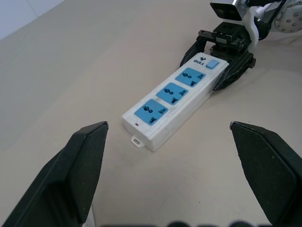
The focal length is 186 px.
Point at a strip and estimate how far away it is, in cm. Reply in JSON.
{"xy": [175, 96], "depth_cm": 25.6}
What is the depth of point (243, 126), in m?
0.091
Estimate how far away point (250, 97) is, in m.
0.272
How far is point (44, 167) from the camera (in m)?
0.062
